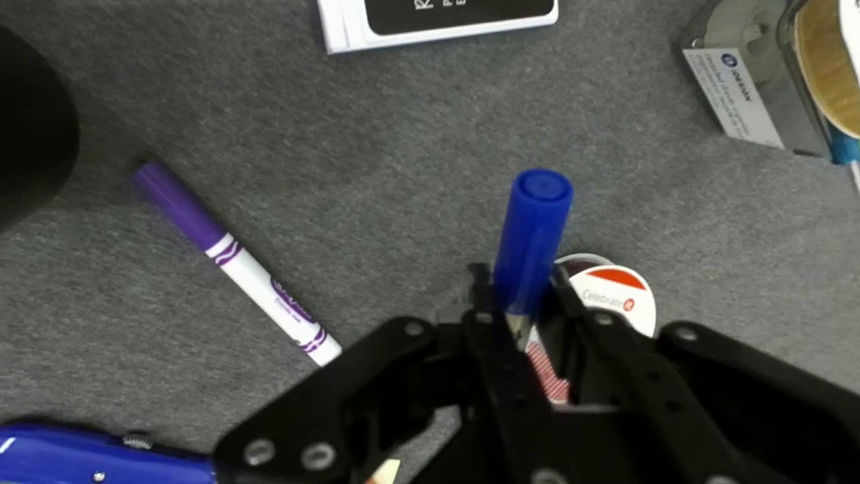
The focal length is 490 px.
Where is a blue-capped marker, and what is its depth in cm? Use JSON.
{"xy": [541, 190], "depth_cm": 13.5}
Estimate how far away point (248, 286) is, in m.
0.248
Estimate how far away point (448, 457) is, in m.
0.084
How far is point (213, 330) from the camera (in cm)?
25.7
